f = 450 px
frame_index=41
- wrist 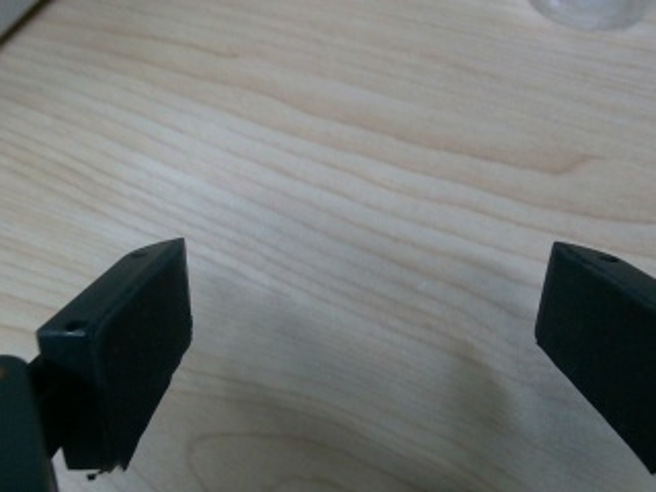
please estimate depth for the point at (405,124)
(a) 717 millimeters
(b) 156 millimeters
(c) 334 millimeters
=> b
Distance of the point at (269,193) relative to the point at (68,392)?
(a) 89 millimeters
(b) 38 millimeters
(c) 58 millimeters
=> a
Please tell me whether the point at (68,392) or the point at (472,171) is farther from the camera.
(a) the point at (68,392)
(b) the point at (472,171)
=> b
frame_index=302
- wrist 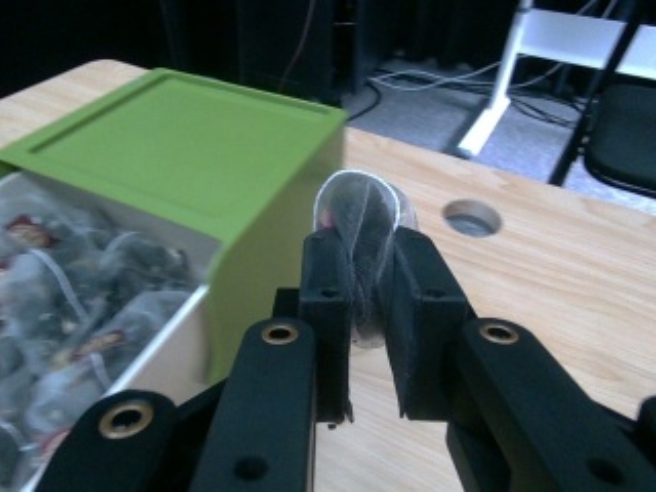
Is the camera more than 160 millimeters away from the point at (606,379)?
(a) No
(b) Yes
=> b
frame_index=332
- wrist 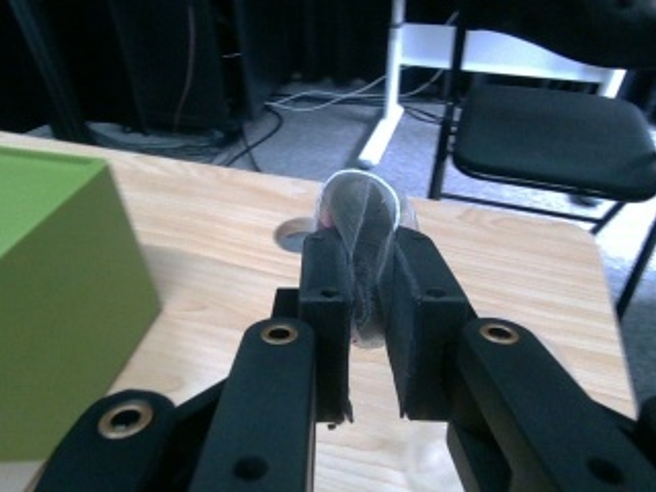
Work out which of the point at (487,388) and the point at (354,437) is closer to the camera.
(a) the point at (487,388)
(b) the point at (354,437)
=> a
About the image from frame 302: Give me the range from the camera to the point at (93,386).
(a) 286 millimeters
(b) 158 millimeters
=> b
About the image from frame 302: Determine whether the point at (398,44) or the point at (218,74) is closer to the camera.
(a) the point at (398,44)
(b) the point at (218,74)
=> b
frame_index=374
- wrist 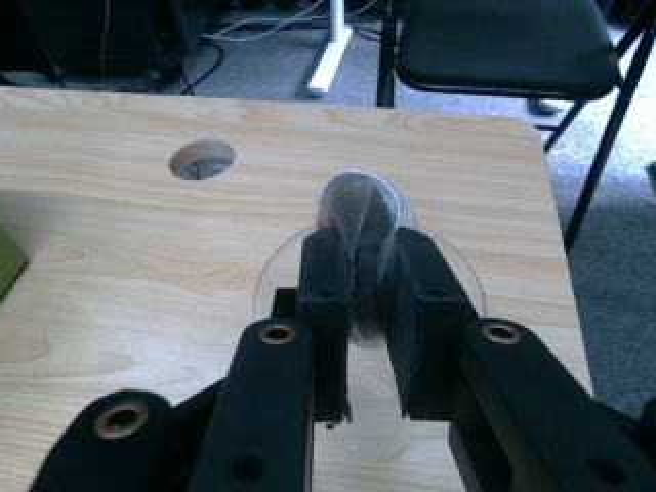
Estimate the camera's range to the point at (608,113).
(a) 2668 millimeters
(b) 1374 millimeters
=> b
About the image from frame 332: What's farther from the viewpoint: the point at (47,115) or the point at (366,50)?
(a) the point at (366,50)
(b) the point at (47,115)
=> a
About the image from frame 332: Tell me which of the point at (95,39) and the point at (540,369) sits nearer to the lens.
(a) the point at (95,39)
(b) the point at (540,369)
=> b
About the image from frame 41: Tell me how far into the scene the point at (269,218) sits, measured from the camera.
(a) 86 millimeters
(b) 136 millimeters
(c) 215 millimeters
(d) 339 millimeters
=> b
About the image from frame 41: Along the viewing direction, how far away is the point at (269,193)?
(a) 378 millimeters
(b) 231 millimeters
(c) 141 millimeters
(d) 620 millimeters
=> c
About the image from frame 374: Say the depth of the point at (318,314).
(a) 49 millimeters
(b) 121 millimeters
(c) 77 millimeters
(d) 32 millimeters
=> c
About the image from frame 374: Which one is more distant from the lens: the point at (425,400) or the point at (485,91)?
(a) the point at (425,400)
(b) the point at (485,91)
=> b
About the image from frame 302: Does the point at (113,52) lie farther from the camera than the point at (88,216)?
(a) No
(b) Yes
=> b
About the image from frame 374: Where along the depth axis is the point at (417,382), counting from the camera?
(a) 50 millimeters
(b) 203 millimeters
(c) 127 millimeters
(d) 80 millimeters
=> d
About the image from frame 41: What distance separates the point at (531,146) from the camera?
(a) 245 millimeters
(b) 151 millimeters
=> b
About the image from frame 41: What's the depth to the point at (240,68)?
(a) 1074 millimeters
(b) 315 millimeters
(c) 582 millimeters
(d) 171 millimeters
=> d
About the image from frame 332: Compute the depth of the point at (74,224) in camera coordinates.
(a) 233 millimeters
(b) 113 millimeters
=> a
